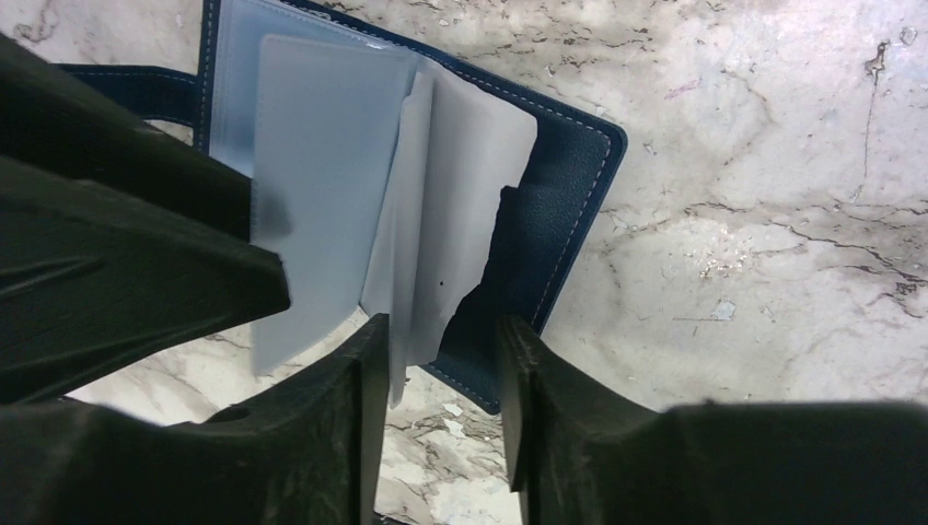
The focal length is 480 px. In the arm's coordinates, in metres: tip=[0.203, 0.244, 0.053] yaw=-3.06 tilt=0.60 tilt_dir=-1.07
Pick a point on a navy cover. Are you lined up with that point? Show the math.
Navy cover: at (565, 197)
Going straight down, the gripper lands at: (453, 313)
Error right in the image ≈ 0.033 m
Error up in the image ≈ 0.037 m
Image right, in the arm's axes = (cos(yaw), sin(yaw)) = (cos(-3.06), sin(-3.06)) = (-0.997, -0.082)
Image up, in the arm's axes = (-sin(yaw), cos(yaw)) = (0.082, -0.997)
Move = error right × image right + error up × image up = 0.033 × (-0.997, -0.082) + 0.037 × (0.082, -0.997) = (-0.030, -0.040) m
New position = tip + move = (0.203, 0.244) + (-0.030, -0.040) = (0.173, 0.204) m
Length of the move = √((-0.030)² + (-0.040)²) = 0.050 m
Lined up (within 0.02 m)? 0.050 ≥ 0.02, so no
